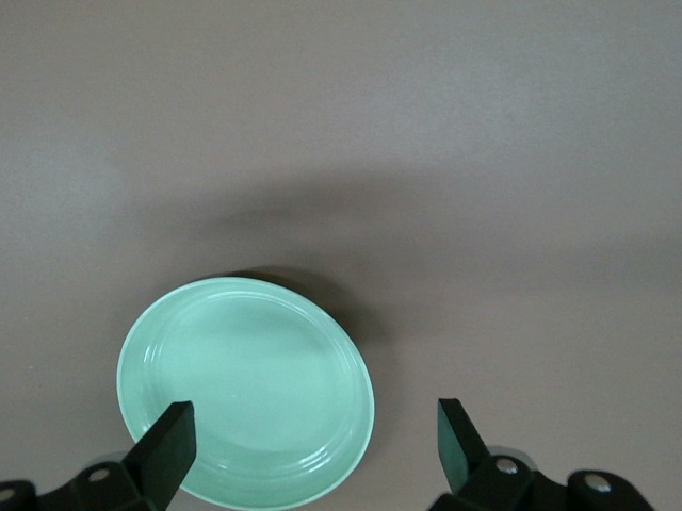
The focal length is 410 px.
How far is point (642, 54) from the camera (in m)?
0.251
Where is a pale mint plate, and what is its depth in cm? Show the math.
Location: (273, 377)
Opposite edges: (158, 301), (337, 485)
Apparent size = √((337 - 158)² + (485 - 301)²) = 257 px
Physical size ≈ 19.5 cm
Distance = focal length · physical size / apparent size = 410 · 19.5 / 257 = 31.1 cm
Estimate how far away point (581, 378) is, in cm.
30.6
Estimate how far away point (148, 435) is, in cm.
12.2
